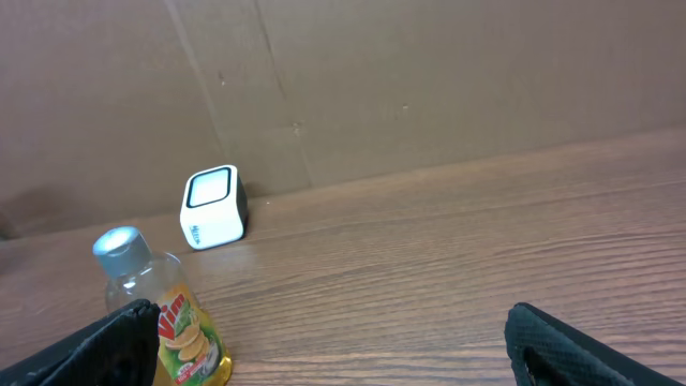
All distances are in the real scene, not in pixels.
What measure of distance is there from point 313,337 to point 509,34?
492 mm

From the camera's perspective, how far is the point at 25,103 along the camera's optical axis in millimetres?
662

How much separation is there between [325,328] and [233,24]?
47.6 centimetres

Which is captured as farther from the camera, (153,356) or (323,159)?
(323,159)

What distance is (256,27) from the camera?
1.791 ft

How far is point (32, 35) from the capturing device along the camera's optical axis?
0.60 meters

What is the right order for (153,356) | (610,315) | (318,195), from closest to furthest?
(153,356) → (610,315) → (318,195)

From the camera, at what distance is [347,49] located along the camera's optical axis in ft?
1.78

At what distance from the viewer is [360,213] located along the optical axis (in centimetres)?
52.5

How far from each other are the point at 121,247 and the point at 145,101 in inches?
18.87

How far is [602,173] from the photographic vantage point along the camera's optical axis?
463 millimetres

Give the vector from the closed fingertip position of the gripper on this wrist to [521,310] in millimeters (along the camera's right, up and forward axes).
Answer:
(46, 5, -7)

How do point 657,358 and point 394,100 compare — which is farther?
point 394,100

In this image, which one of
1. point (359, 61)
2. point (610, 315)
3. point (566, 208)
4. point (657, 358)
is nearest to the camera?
point (657, 358)

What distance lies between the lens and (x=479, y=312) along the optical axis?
1.020 ft

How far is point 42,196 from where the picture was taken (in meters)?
0.76

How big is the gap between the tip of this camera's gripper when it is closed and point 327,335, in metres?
0.26

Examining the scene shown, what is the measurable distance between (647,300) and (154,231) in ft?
2.33

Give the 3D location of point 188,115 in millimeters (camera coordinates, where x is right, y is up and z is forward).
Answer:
(-275, 139, 628)

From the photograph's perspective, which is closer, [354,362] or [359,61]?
[354,362]

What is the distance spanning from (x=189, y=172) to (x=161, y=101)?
0.460 ft

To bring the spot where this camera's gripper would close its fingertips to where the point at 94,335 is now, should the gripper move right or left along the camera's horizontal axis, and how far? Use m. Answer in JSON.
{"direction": "left", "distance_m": 0.051}

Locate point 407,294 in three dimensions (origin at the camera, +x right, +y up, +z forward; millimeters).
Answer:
(69, -104, 353)

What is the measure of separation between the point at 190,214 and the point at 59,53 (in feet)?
1.30

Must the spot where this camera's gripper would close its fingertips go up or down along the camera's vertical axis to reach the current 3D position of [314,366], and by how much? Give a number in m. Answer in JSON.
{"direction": "down", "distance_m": 0.118}

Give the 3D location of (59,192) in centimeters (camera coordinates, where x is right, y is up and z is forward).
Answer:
(-61.0, -0.2, 74.8)

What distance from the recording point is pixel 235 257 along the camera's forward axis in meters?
0.50
